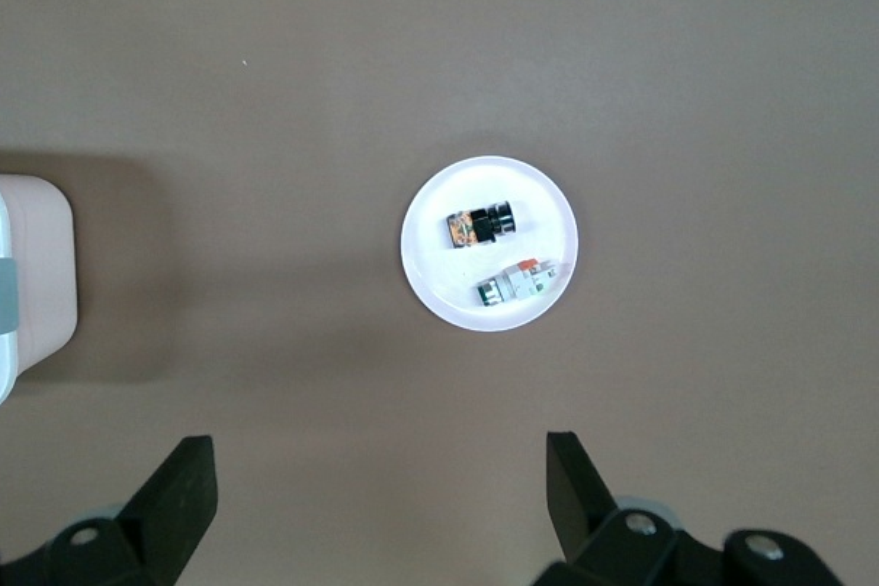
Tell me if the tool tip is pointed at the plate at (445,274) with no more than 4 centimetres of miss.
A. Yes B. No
B
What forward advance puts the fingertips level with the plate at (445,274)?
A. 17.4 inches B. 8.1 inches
A
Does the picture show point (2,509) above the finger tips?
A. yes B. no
B
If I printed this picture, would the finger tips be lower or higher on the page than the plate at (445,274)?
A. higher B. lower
B
